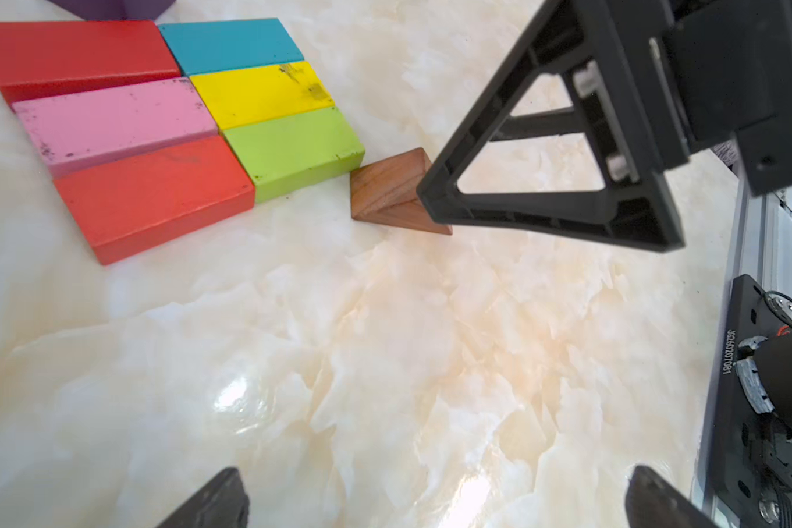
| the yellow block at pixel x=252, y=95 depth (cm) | 18.6 |
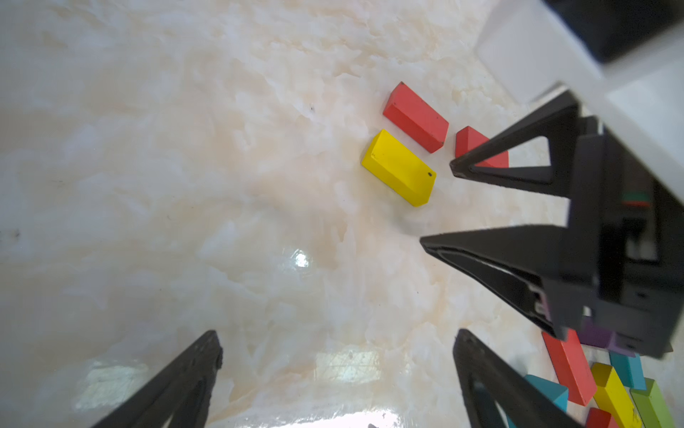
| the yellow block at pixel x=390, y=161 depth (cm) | 18.6 |
